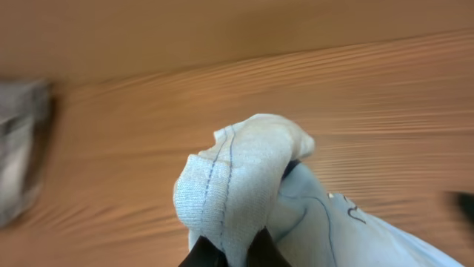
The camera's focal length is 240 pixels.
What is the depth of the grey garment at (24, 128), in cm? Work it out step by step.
True span ≈ 24.1 cm
Endpoints: (24, 81), (24, 209)
Span in the image = 209 - 81 = 128 px
Depth = focal length · true span / span in the image = 240 · 24.1 / 128 = 45.2 cm
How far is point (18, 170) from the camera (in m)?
0.418
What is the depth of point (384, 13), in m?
0.351
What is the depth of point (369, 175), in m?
0.333
